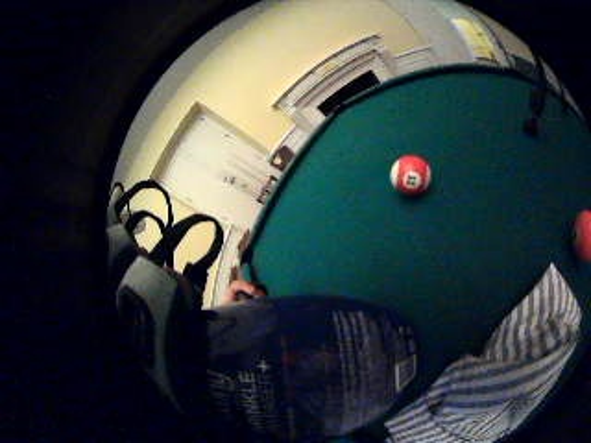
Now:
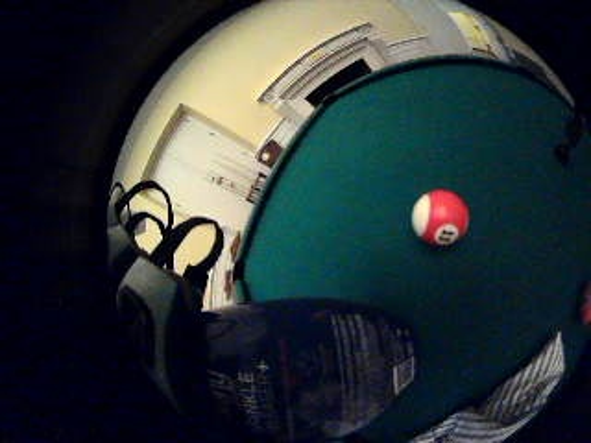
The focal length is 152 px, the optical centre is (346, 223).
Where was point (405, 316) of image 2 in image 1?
[390, 257]
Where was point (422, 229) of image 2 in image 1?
[396, 183]
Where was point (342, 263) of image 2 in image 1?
[343, 226]
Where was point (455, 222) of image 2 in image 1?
[417, 173]
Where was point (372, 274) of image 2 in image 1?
[365, 229]
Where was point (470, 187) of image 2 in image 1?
[440, 163]
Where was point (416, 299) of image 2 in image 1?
[399, 243]
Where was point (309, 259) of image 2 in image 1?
[316, 230]
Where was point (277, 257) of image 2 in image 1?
[288, 236]
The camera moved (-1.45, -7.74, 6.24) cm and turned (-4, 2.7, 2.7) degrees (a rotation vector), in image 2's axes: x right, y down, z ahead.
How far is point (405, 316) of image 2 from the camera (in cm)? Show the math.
Same point in image 1: (390, 257)
Lens distortion: too large to triangulate
Depth by eye: about 14.5 cm
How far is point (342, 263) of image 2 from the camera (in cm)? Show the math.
Same point in image 1: (343, 226)
Lens distortion: small
With the camera's turn undone = (343, 226) rotated by (4, -2.7, -2.7) degrees = (336, 216)
Disparity in y = 216 - 263 = -47 px
Pixels from centre = 216 - 223 = -7 px
Depth = (focal length * move down - pixels from centre * move ahead) / disparity = (152 * (-7.74) - (-7) * 6.24) / (-47) = (-1176.48 - (-43.68)) / (-47) = -1132.8 / (-47) = 24.1 cm
